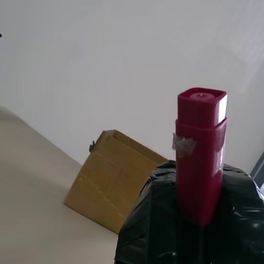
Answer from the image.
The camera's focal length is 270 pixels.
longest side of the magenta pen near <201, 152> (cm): 3.4
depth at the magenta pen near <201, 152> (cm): 5.9
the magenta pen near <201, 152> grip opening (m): 0.011
